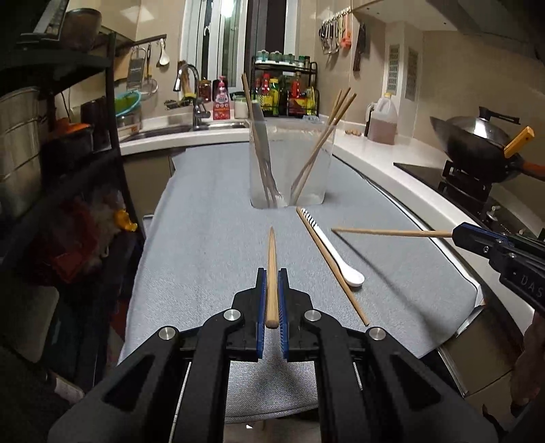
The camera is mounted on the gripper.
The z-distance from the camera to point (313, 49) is 104cm.
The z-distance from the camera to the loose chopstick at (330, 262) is 26cm.
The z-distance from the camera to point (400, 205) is 40cm.
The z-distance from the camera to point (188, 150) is 71cm.
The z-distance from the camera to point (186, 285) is 22cm.
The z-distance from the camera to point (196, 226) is 32cm.
